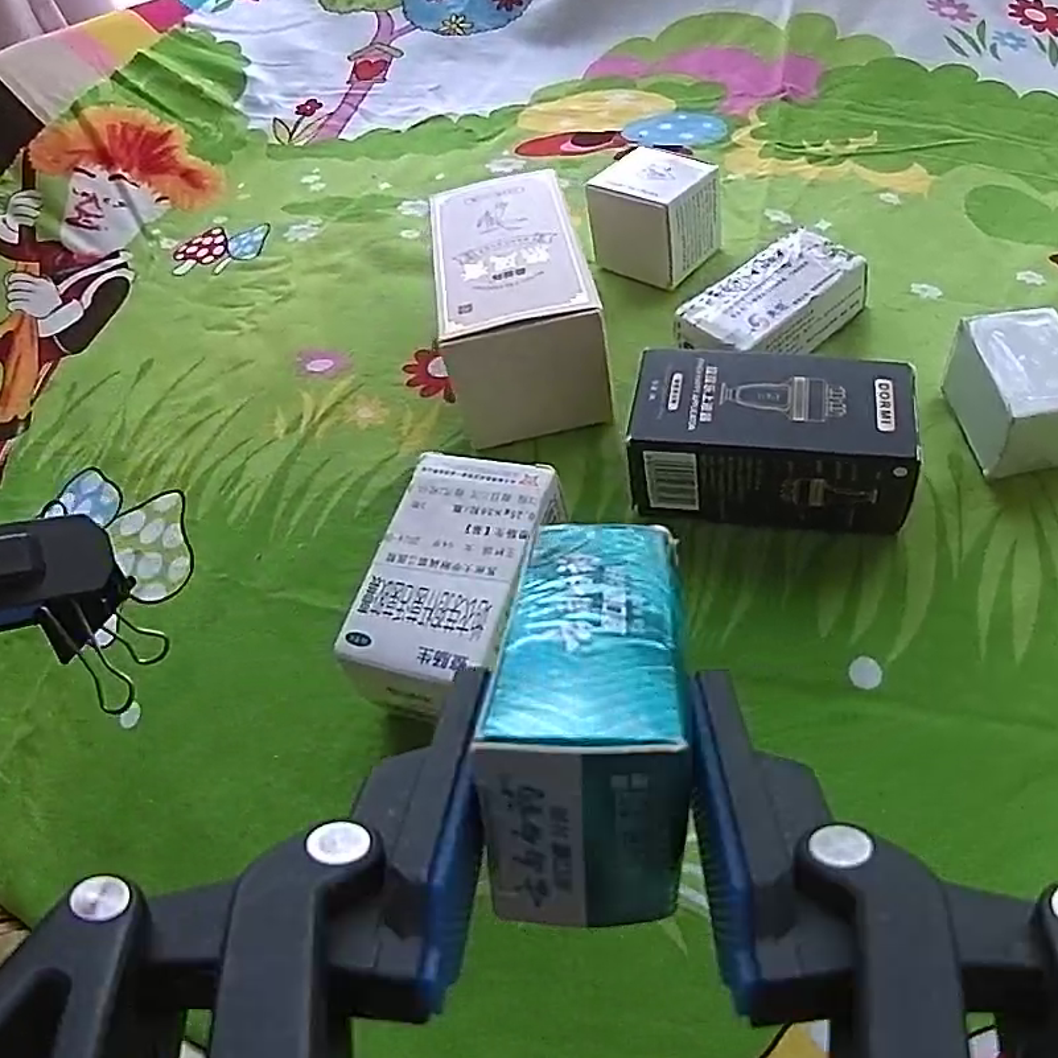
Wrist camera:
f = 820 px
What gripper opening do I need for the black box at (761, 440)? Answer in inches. 2.0 in
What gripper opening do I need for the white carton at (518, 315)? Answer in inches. 2.0 in
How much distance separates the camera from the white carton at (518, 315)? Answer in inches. 9.6 in
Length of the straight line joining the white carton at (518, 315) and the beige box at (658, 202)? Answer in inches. 3.4 in
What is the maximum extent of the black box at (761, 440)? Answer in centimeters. 8.1 cm
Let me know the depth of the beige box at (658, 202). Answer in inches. 11.5 in
